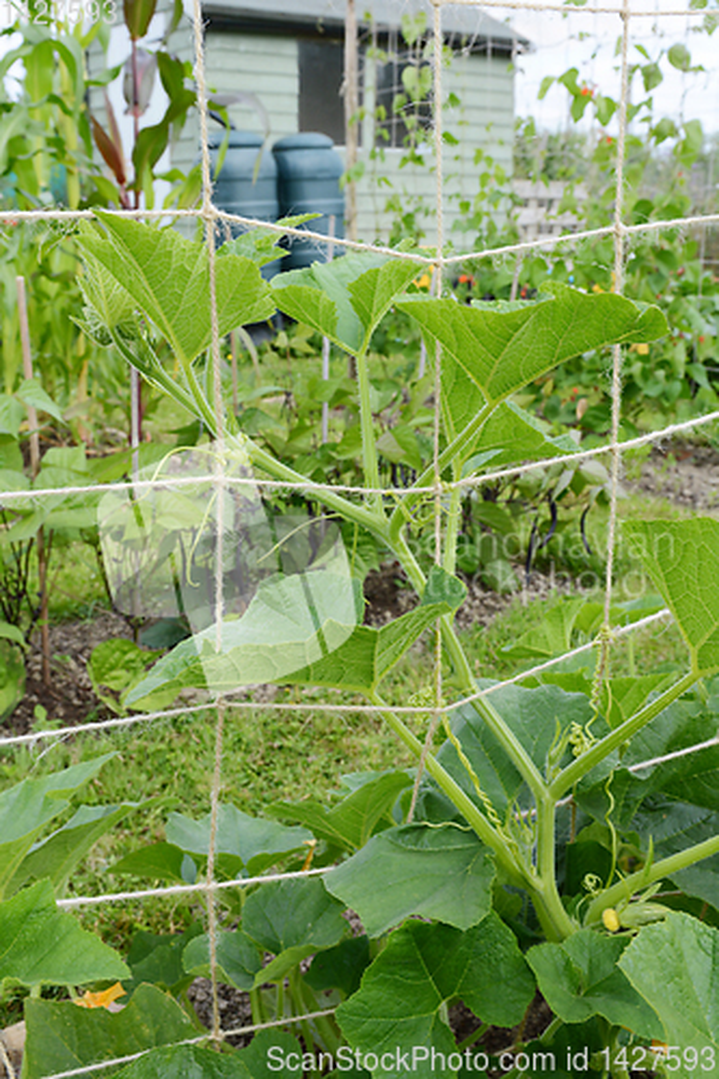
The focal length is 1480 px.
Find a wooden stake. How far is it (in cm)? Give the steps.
Pixel: (33, 462)
Edges: (20, 277), (46, 687)
Size in the image = √((46 - 20)² + (687 - 277)²) = 411 px
True size ≈ 91.8 cm
Depth = focal length × true size / size in the image = 1480 × 91.8 / 411 = 330.6 cm
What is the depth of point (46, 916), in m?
1.749
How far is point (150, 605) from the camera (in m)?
3.342
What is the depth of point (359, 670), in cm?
182.1
